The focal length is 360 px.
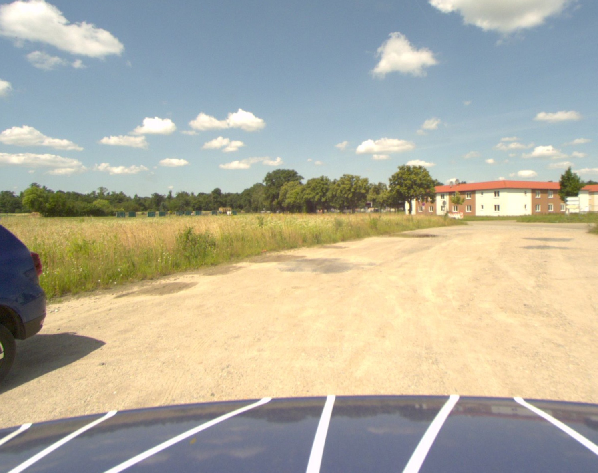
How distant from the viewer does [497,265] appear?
9.99 metres

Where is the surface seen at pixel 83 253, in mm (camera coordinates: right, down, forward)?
(-5513, 415, 10058)

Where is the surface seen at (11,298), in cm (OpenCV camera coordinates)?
(-259, 55, 362)

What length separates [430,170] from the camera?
63.2 m

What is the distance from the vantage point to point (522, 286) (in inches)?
286

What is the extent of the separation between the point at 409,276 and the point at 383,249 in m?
6.17

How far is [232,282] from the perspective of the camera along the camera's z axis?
29.5ft

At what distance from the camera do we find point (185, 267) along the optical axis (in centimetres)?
1046

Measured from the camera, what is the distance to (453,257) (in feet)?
39.3

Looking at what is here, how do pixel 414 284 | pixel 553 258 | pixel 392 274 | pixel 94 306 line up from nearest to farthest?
pixel 94 306, pixel 414 284, pixel 392 274, pixel 553 258

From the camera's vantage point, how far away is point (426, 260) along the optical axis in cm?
1143

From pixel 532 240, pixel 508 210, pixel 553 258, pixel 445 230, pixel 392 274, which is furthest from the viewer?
pixel 508 210

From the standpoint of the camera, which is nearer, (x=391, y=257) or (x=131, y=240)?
(x=131, y=240)

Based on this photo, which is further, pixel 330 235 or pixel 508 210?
pixel 508 210

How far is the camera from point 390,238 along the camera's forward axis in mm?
20330

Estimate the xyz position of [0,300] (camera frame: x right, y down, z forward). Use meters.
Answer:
(-2.61, 0.55, 3.53)

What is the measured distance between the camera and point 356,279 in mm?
8980

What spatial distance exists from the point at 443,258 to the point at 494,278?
3.82 meters

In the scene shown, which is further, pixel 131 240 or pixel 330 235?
pixel 330 235

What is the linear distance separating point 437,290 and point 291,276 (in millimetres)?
3799

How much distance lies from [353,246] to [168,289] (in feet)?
32.5

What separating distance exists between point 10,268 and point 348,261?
31.4 ft

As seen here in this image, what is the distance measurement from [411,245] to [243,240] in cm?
761
